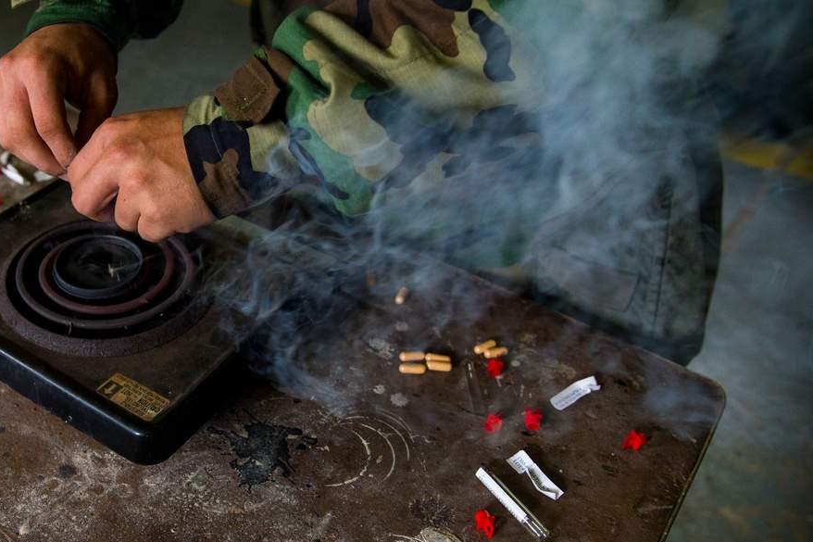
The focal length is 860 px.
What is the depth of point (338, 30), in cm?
63.7
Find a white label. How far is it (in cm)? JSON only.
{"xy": [534, 474], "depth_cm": 64.4}
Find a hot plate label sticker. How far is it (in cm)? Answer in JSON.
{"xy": [133, 397], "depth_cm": 61.9}
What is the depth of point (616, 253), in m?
0.892
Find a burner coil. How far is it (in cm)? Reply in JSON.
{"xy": [98, 290], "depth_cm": 69.0}
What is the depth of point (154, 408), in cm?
61.1
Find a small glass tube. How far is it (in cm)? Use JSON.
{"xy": [512, 504], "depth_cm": 62.1}
